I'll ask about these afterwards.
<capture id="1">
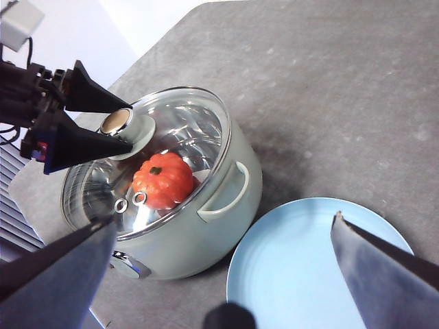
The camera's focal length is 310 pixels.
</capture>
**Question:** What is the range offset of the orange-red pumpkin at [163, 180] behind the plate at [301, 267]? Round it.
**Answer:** 31 cm

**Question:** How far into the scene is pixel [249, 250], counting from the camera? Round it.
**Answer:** 38 cm

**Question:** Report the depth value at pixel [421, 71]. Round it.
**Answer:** 46 cm

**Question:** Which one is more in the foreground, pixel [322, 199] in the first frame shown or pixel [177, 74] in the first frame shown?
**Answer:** pixel [322, 199] in the first frame shown

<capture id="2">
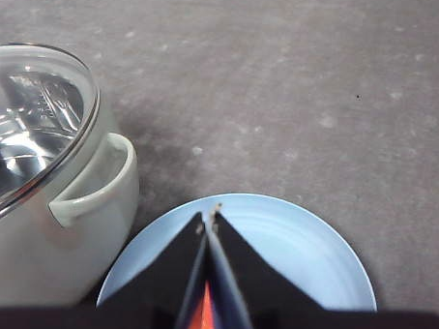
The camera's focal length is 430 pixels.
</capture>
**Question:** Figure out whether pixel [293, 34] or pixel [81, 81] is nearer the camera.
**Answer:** pixel [81, 81]

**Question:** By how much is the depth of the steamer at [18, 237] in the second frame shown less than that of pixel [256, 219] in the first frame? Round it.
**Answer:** 15 cm

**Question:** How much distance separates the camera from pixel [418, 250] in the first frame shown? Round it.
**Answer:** 32 cm

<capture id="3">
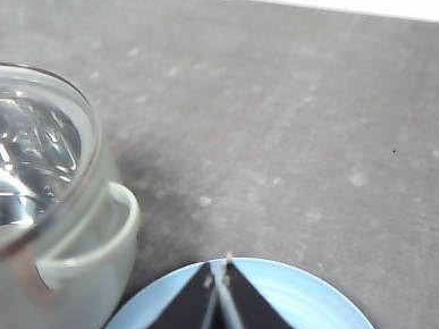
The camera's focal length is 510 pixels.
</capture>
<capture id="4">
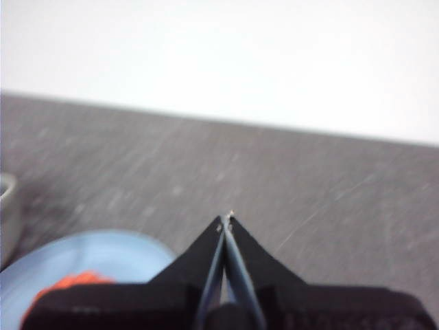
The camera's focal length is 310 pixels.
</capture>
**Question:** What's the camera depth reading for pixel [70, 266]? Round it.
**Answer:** 35 cm

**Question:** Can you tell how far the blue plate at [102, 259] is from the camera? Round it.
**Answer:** 37 cm

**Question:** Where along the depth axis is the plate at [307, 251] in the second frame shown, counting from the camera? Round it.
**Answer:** 36 cm

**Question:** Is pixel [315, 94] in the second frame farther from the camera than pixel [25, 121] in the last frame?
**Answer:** no

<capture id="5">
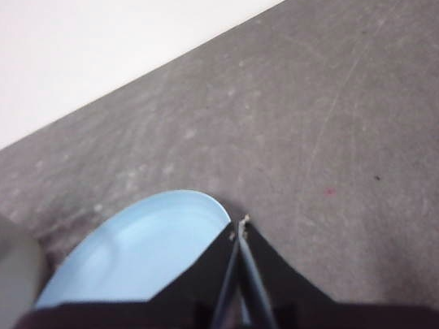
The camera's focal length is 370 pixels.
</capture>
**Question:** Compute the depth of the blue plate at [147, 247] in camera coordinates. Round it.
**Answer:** 35 cm

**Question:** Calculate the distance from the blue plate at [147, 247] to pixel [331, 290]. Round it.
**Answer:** 18 cm

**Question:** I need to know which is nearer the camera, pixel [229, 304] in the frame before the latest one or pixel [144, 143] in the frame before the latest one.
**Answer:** pixel [229, 304] in the frame before the latest one

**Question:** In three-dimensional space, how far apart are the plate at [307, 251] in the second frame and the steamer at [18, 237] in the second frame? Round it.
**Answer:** 22 cm

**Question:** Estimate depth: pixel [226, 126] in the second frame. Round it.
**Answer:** 49 cm

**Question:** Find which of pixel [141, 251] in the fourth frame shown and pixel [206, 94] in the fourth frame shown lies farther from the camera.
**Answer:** pixel [206, 94] in the fourth frame shown

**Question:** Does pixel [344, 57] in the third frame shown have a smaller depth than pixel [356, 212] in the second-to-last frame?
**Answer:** no

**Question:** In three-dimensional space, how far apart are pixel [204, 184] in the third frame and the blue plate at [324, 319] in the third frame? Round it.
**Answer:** 18 cm

